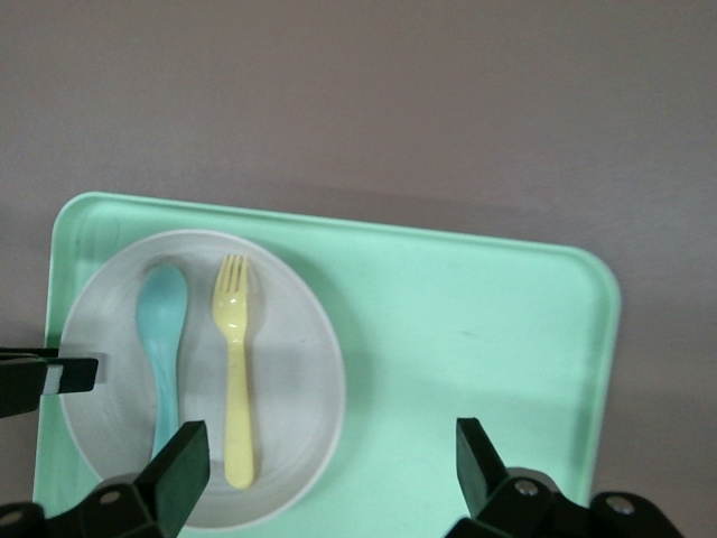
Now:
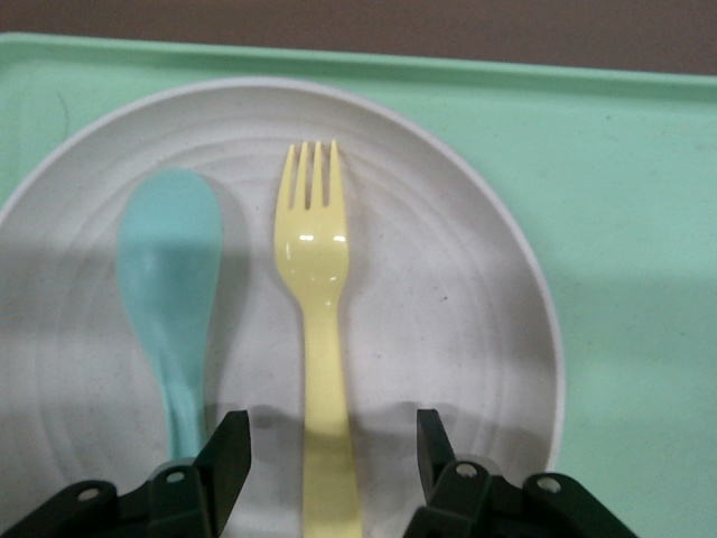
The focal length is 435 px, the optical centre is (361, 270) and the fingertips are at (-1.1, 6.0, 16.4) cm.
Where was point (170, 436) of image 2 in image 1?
[160, 401]
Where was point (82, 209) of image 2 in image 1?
[122, 281]
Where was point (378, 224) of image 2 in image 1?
[270, 297]
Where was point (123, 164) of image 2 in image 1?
[143, 260]
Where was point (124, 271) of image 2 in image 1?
[139, 316]
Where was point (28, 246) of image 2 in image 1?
[95, 299]
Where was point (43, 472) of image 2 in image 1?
[97, 414]
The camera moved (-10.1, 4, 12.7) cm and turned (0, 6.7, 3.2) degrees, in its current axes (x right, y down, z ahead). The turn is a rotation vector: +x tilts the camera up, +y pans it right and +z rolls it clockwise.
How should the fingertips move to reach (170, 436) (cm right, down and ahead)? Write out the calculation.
In image 1: (160, 401)
Lens distortion: small
Corrected for the turn = (160, 401) rotated by (0, -6.7, -3.2) degrees = (103, 423)
Parallax in x = 103 - 170 = -67 px
Pixels from centre = 103 - 361 = -258 px
Depth = (focal length * move right - pixels from centre * move ahead) / parallax = (435 * (-10.1) - (-258) * 12.7) / (-67) = (-4393.5 - (-3276.6)) / (-67) = -1116.9 / (-67) = 16.7 cm
Right of the camera = (x - centre x) * depth / focal length = (170 - 361) * 16.7 / 435 = -7.3 cm
Down from the camera = (y - centre y) * depth / focal length = (436 - 270) * 16.7 / 435 = 6.4 cm
From the fingertips = (right, down, depth) - fingertips = (-7.3, 6.4, 16.7) - (-1.1, 6.0, 16.4) = (-6.2, 0.4, 0.3) cm
Would the fingertips close on that exact spot? no
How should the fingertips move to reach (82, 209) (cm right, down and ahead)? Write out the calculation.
In image 1: (122, 281)
Lens distortion: small
Corrected for the turn = (122, 281) rotated by (0, -6.7, -3.2) degrees = (52, 298)
Parallax in y = 298 - 209 = 89 px
Pixels from centre = 298 - 270 = 28 px
Depth = (focal length * move down - pixels from centre * move ahead) / parallax = (435 * 4 - 28 * 12.7) / 89 = (1740 - 355.6) / 89 = 1384.4 / 89 = 15.6 cm
Right of the camera ~ -10.2 cm
Down from the camera ~ -2.2 cm
From the fingertips = (right, down, depth) - fingertips = (-10.2, -2.2, 15.6) - (-1.1, 6.0, 16.4) = (-9.1, -8.2, -0.8) cm
Would the fingertips close on that exact spot? no
